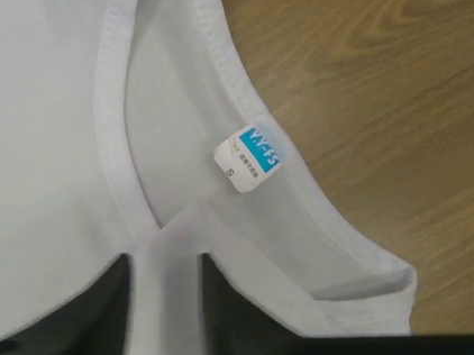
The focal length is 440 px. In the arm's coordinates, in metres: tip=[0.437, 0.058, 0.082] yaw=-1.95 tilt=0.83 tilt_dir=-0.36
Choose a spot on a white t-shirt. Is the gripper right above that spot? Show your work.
White t-shirt: at (33, 94)
Where the gripper would land: (172, 244)
Gap right in the picture ≈ -0.065 m
Gap up in the picture ≈ 0.071 m
Picture right, in the arm's axes = (cos(yaw), sin(yaw)) = (cos(-1.95), sin(-1.95)) = (-0.370, -0.929)
Picture up, in the arm's axes = (-sin(yaw), cos(yaw)) = (0.929, -0.370)
Move = gap right · picture right + gap up · picture up = -0.065 · (-0.370, -0.929) + 0.071 · (0.929, -0.370) = (0.090, 0.034) m
Target = tip + move = (0.437, 0.058) + (0.090, 0.034) = (0.527, 0.092) m
Distance to move = √(0.090² + 0.034²) = 0.096 m
Lined up (within 0.02 m)? 0.096 ≥ 0.02, so no
